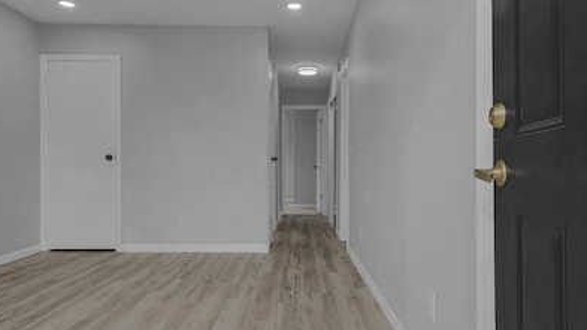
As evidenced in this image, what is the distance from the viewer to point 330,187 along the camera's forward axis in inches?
283

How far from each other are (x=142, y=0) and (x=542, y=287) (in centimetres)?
425

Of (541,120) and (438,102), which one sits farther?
(438,102)

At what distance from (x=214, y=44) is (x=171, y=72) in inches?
22.3

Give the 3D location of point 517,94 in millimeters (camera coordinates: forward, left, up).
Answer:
(901, -457, 142)

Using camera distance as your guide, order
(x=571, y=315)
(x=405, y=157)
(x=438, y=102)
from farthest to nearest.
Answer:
1. (x=405, y=157)
2. (x=438, y=102)
3. (x=571, y=315)

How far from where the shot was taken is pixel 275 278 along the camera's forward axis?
365 cm

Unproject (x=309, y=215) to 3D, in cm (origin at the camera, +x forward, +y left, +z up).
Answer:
(839, -32, -97)

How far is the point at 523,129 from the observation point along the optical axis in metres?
0.87

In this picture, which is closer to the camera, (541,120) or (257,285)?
(541,120)

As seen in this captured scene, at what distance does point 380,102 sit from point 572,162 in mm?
2308

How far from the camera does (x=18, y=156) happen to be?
14.8 ft

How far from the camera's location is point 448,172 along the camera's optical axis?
5.11ft

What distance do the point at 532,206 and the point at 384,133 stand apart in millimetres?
1985

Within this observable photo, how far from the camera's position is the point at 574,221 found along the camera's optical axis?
69 cm

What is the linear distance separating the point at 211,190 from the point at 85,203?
1.37 m

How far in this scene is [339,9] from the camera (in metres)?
4.40

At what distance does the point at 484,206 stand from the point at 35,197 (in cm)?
480

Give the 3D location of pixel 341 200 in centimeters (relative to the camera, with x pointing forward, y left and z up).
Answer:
(555, -60, -45)

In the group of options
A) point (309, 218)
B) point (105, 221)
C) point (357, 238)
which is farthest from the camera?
point (309, 218)

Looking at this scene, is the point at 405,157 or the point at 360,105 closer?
the point at 405,157

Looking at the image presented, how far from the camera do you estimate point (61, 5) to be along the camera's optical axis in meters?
4.33

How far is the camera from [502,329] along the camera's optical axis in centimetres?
97
